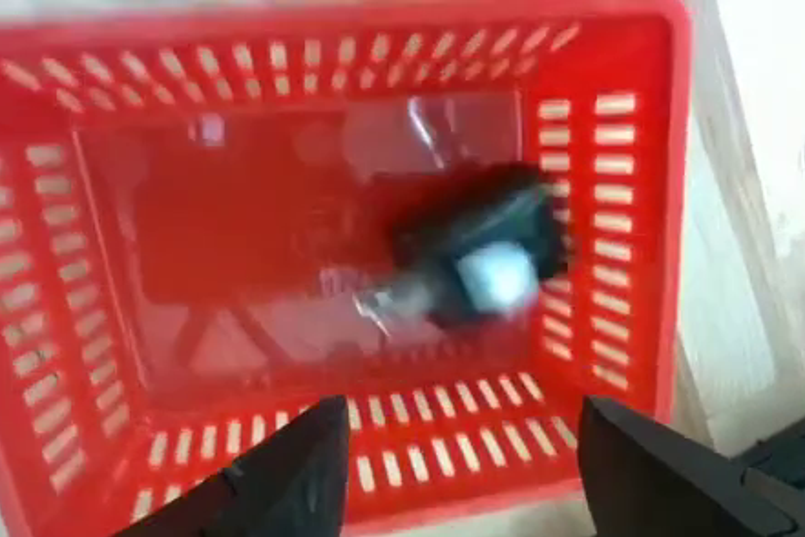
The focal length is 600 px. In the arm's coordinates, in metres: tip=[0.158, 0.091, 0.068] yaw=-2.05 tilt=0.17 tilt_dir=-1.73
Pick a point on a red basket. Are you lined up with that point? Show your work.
Red basket: at (152, 172)
Going straight down, the gripper lands at: (403, 290)
Error right in the image ≈ -0.079 m
Error up in the image ≈ 0.039 m
Image right, in the arm's axes = (cos(yaw), sin(yaw)) = (cos(-2.05), sin(-2.05)) = (-0.461, -0.887)
Image up, in the arm's axes = (-sin(yaw), cos(yaw)) = (0.887, -0.461)
Move = error right × image right + error up × image up = -0.079 × (-0.461, -0.887) + 0.039 × (0.887, -0.461) = (0.071, 0.052) m
Target = tip + move = (0.158, 0.091) + (0.071, 0.052) = (0.229, 0.143) m
Distance to move = √(0.071² + 0.052²) = 0.088 m
Lined up (within 0.02 m)? 0.088 ≥ 0.02, so no
